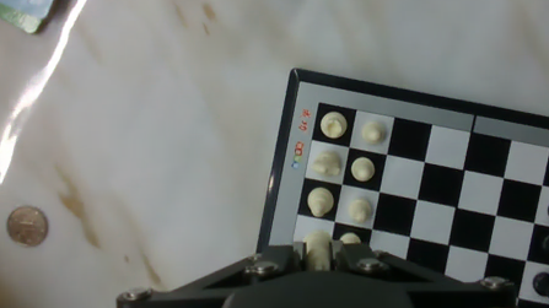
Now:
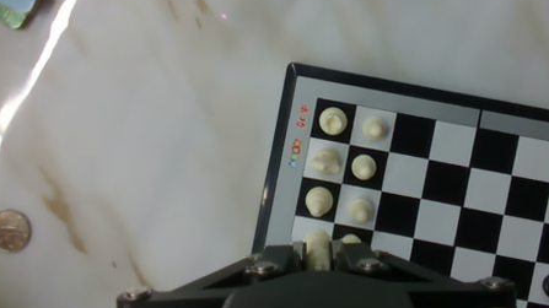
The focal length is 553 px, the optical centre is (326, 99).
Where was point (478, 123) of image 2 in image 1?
[472, 128]
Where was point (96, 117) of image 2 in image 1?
[108, 118]
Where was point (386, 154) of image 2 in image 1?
[384, 156]
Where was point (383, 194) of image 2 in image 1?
[381, 195]
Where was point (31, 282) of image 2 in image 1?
[46, 274]
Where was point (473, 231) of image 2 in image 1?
[467, 231]
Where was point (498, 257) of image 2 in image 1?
[490, 255]
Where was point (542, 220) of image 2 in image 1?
[532, 221]
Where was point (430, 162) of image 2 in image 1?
[426, 165]
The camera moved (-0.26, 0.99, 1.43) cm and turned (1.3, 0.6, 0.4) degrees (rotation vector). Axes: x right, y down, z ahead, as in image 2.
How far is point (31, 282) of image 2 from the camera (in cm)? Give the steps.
Same point in image 1: (46, 274)
Lens distortion: small
Without the rotation = (46, 274) rotated by (-1.3, -0.6, -0.4) degrees = (38, 291)
Disparity in y = 291 - 282 = 9 px, too small to triangulate
Depth by eye ≈ 32.6 cm
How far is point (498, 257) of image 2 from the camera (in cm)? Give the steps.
Same point in image 1: (490, 255)
Lens distortion: small
Without the rotation = (490, 255) rotated by (-1.3, -0.6, -0.4) degrees = (486, 267)
Disparity in x = 486 - 498 = -12 px
Pixels from centre = 486 - 326 = 160 px
Depth = (focal length * move right - pixels from centre * move ahead) / disparity = (553 * (-0.26) - 160 * 1.43) / (-12) = (-143.78 - 228.8) / (-12) = -372.58 / (-12) = 31.0 cm
